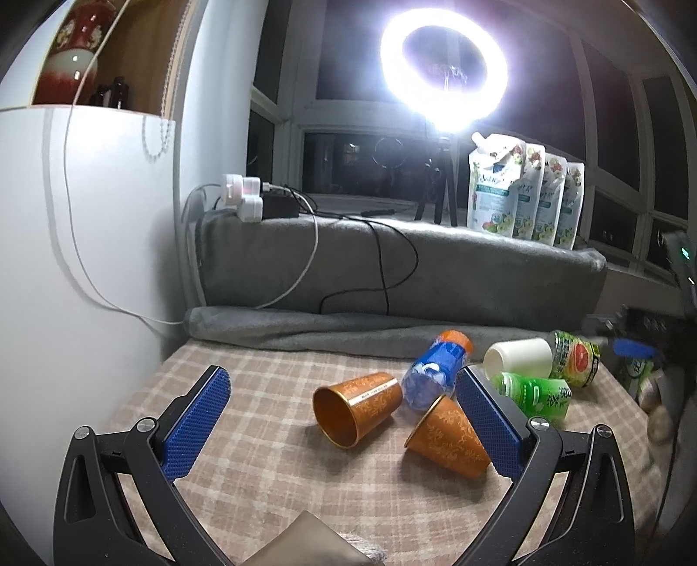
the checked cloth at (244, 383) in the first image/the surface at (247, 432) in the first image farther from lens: checked cloth at (244, 383) in the first image
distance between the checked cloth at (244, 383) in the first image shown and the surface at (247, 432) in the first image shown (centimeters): 8.6
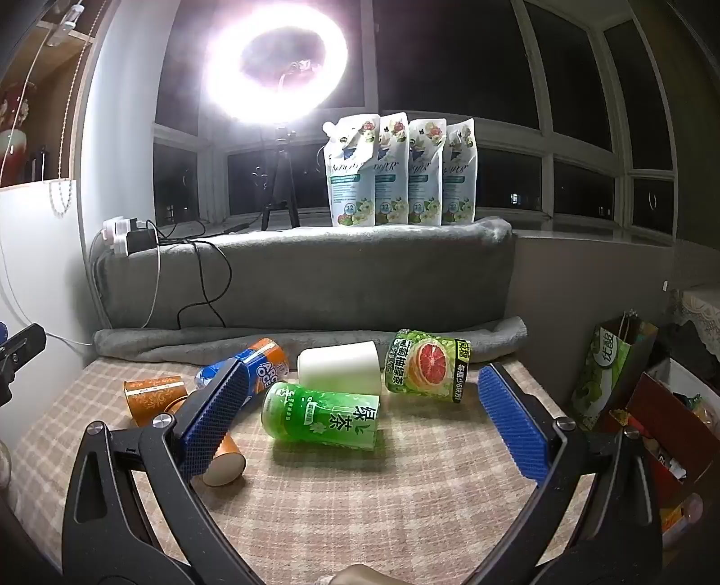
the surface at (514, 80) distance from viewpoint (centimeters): 94.0
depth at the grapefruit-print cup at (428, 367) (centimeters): 29.2
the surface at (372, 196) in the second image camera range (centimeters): 48.3
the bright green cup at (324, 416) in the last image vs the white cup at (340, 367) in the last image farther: white cup
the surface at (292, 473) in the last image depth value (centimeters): 22.1
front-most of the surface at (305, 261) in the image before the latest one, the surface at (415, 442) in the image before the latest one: surface at (415, 442) in the image before the latest one
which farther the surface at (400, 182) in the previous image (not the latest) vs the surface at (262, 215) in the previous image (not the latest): surface at (400, 182) in the previous image (not the latest)
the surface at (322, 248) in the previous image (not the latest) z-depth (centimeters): 40.3
